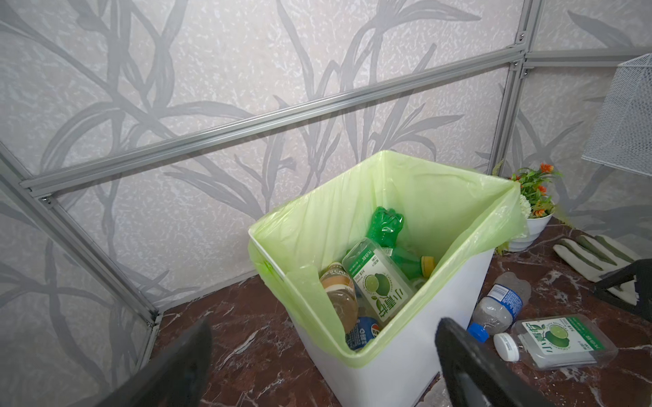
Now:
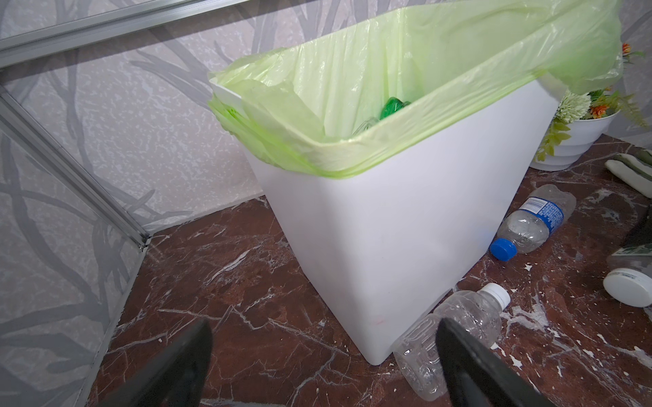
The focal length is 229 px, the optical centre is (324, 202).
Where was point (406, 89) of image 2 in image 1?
[390, 200]
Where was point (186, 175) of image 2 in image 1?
[199, 256]
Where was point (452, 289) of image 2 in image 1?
[439, 372]
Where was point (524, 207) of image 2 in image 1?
[491, 294]
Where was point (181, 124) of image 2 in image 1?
[199, 215]
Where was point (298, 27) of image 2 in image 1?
[302, 140]
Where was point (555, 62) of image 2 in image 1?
[480, 249]
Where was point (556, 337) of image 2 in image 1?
out of view
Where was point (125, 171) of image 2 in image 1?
[145, 257]
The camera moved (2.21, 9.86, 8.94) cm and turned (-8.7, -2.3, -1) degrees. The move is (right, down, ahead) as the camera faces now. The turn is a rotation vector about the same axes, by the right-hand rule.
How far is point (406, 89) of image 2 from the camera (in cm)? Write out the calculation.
Same point in image 1: (390, 200)
Lens distortion: small, but non-square pixels can throw off triangulation
Depth by eye ≈ 36.0 cm
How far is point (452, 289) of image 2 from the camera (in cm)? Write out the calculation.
Same point in image 1: (439, 372)
Lens distortion: small, but non-square pixels can throw off triangulation
Depth by eye ≈ 35.1 cm
